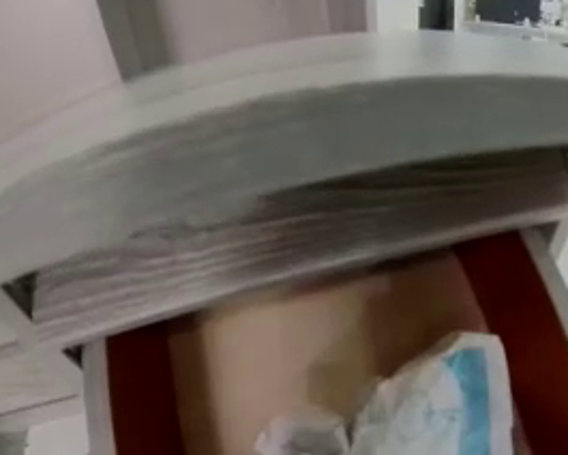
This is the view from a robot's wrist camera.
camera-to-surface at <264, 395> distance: 14.1 centimetres.
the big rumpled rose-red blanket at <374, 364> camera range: Big rumpled rose-red blanket not visible.
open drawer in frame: Yes.
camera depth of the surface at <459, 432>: 9.5 centimetres.
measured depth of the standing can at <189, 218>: Not found.
